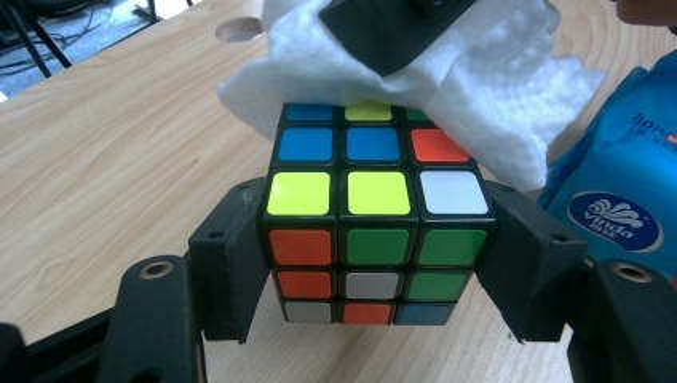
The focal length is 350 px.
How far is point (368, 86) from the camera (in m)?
0.093
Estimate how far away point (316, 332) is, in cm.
16.6
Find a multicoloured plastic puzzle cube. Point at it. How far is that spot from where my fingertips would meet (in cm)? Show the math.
Where the fingertips would meet: at (367, 214), depth ~ 11.4 cm
Multicoloured plastic puzzle cube: at (377, 219), depth ~ 7.3 cm
Forward = object depth - fingertip depth = 7.3 - 11.4 = -4.1 cm
Right of the fingertips ~ -0.1 cm
Down from the fingertips ~ -0.2 cm
Straight-line distance = sqrt(forward**2 + right**2 + down**2) = sqrt((-4.1)**2 + (-0.1)**2 + (-0.2)**2) = 4.1 cm
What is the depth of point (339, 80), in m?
0.091
